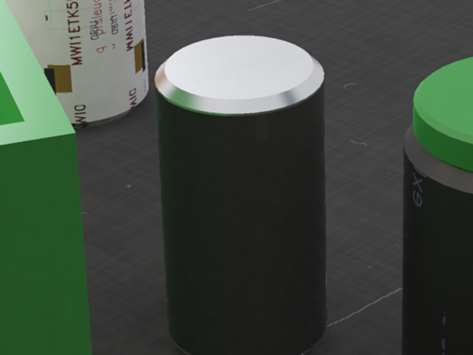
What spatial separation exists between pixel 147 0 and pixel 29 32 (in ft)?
0.579

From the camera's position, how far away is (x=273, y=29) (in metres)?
1.139

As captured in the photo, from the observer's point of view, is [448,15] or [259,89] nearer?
[259,89]

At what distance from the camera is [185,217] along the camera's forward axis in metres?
0.816

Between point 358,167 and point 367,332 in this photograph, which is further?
point 358,167

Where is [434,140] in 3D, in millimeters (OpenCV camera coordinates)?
(72, -13, 755)

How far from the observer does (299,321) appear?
83.7 centimetres

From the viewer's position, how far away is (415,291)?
0.789 m

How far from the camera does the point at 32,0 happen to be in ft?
3.291

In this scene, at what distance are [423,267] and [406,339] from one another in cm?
4.2

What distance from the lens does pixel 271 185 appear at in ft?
2.629

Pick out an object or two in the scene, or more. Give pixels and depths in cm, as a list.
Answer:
- can (243,197): 80.1 cm

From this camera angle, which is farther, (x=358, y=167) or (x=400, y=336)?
(x=358, y=167)

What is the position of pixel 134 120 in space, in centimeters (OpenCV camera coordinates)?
(-5.1, -2.8, 104.6)

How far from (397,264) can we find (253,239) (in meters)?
0.123

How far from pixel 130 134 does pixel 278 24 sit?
14.8 cm

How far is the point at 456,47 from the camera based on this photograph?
1.111 meters

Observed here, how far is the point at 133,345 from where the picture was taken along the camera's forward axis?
0.863 metres
